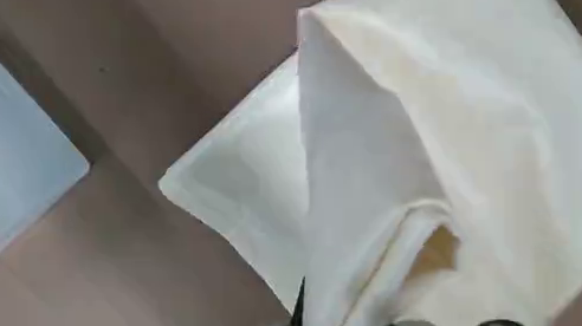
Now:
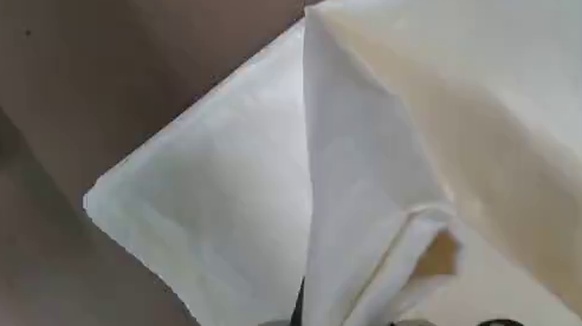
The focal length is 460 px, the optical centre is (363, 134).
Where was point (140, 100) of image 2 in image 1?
[190, 114]
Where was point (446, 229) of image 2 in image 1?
moved
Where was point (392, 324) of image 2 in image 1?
on the gripper
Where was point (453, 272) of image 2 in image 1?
moved
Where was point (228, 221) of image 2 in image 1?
[261, 190]
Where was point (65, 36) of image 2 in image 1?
[133, 74]
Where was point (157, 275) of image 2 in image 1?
[215, 233]
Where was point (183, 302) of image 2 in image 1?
[236, 250]
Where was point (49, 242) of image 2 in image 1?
[135, 217]
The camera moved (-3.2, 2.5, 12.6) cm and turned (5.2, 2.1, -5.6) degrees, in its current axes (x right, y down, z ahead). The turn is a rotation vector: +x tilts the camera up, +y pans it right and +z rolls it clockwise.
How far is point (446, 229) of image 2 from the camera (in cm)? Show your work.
Match in image 1: it moved, so can't triangulate
Depth ≈ 11.1 cm
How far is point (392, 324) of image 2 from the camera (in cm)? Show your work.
Match in image 1: it moves with the camera, so can't triangulate
Depth ≈ 11.7 cm
